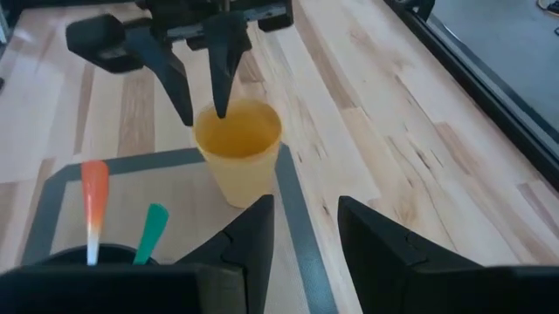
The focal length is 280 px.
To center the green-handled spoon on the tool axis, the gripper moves 11 cm left and 8 cm down.
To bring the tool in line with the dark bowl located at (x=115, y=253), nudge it left.
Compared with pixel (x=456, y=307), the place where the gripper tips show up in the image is higher.
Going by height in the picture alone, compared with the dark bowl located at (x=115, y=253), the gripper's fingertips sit higher.
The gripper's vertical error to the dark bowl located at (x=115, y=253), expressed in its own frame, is 8 cm down.
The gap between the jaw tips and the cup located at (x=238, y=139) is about 19 cm.
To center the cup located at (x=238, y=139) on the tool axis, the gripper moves 5 cm left and 3 cm down.
